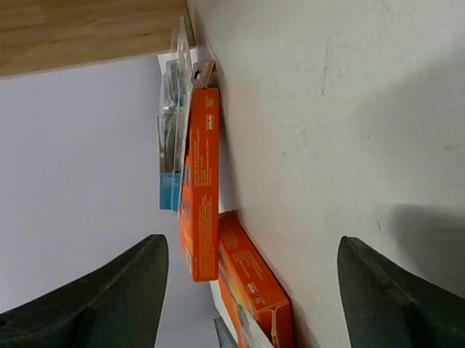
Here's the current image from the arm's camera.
Teleop here, how wide is the orange box at x=200, y=185 so I can set the jaws? Answer: Approximately 3.1 cm.
What is the length of the orange box at x=200, y=185 at its widest or tallest, whichever is longer? Answer: Around 19.4 cm, longest side.
How far from the camera would you say the orange box at x=200, y=185 is? Answer: Looks like 38.3 cm.
